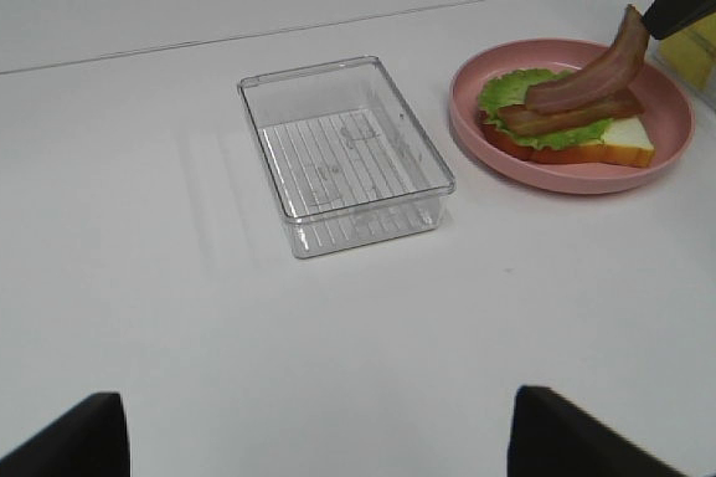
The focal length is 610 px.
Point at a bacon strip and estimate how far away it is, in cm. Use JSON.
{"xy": [526, 123], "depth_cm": 52.5}
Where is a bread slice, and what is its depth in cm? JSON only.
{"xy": [623, 145], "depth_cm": 51.6}
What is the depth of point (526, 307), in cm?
44.0
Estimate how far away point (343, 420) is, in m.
0.385
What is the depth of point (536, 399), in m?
0.110
